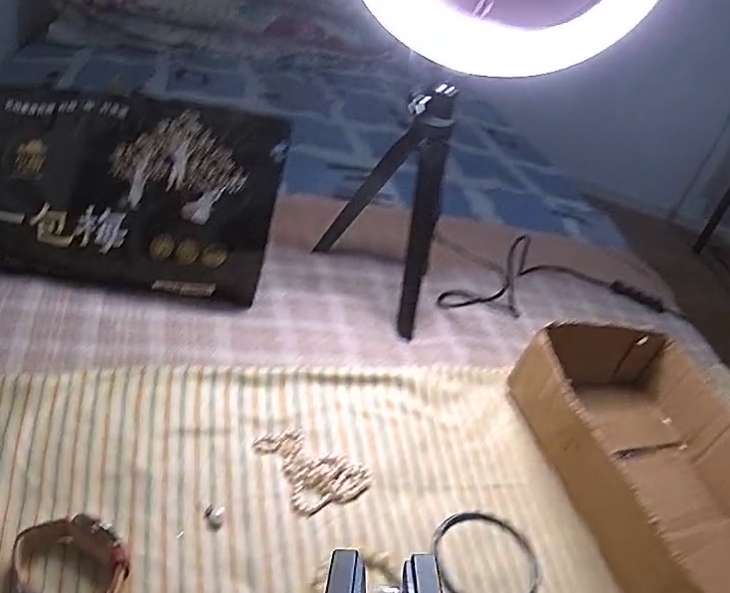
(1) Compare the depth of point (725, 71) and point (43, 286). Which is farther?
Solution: Point (725, 71).
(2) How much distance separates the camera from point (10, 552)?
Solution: 0.255 m.
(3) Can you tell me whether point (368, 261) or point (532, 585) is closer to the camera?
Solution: Point (532, 585).
